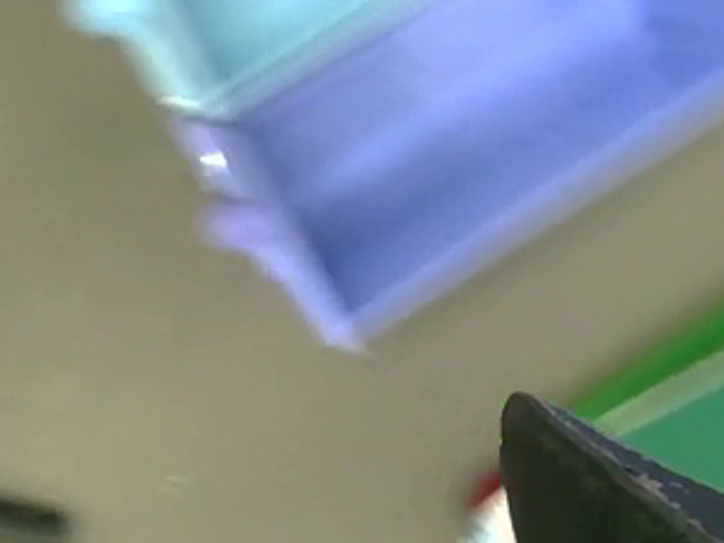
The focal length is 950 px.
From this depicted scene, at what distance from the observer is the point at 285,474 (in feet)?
1.174

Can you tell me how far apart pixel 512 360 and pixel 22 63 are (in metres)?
0.212

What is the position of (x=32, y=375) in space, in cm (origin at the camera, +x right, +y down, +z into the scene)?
(-11.5, 3.6, 32.0)

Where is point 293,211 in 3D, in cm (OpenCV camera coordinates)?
(-2.5, -2.1, 33.5)

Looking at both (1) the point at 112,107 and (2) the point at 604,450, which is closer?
(2) the point at 604,450

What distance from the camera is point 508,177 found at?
0.320 m

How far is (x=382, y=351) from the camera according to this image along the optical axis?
1.181ft

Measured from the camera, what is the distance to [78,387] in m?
0.326

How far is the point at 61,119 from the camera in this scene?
306 mm

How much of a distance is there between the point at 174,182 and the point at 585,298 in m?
0.167

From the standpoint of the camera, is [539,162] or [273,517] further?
[273,517]

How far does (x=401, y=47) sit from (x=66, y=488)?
198 mm

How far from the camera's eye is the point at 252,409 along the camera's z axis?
1.143ft

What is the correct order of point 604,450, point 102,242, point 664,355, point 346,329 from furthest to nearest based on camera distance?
point 664,355
point 102,242
point 346,329
point 604,450

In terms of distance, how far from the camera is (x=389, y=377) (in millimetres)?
363

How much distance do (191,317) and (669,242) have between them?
191 mm

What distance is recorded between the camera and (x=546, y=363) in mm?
383

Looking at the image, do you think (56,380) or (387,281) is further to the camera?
(56,380)

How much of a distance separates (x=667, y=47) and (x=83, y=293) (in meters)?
0.224

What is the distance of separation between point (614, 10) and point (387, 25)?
0.087m

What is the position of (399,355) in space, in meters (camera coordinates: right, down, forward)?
(0.013, 0.032, 0.362)

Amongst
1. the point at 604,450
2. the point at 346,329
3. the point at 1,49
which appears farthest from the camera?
the point at 1,49

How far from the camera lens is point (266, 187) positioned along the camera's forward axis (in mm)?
330
